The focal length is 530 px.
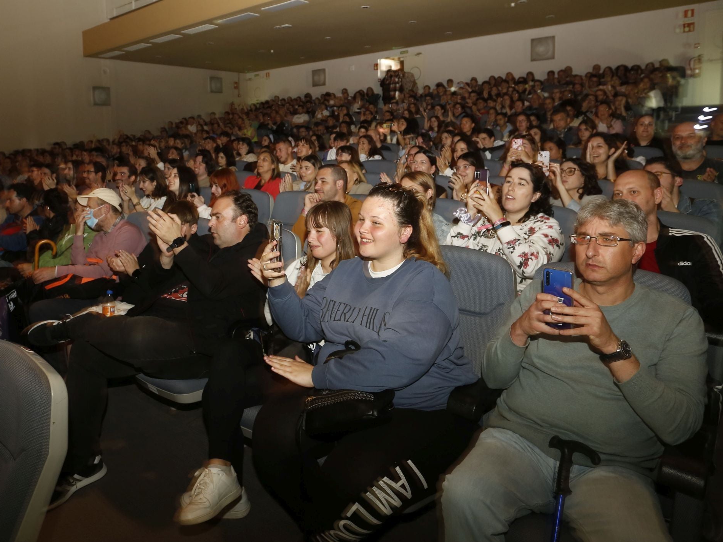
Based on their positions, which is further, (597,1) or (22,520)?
(597,1)

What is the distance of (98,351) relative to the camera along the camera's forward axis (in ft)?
6.94

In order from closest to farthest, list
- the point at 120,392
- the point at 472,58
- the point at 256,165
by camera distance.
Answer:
the point at 120,392 < the point at 256,165 < the point at 472,58

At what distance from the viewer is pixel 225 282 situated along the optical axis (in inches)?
83.6

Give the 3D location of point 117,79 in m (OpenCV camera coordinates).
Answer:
(-6.31, -4.95, 13.78)

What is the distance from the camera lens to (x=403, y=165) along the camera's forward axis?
14.7ft

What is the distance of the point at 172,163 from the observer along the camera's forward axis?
6020 millimetres

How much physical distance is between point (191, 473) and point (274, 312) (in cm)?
83

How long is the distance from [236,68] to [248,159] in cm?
1001

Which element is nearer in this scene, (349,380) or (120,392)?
(349,380)

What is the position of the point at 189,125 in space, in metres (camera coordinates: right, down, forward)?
(-4.32, -3.67, 13.39)

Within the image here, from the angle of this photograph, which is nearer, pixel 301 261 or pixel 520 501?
pixel 520 501

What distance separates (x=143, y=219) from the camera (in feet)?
10.4

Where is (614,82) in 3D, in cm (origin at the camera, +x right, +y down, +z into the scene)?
(382, -286, 808)

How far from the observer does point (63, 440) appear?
0.87 metres

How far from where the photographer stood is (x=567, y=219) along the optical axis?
8.62 feet

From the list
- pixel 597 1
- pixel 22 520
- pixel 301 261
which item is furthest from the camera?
pixel 597 1

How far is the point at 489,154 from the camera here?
5.97 m

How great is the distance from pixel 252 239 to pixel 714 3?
8936 millimetres

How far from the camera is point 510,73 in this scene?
1018 centimetres

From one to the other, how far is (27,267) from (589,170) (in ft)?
11.1

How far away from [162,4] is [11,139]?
4990 millimetres

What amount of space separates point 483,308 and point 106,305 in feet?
5.66
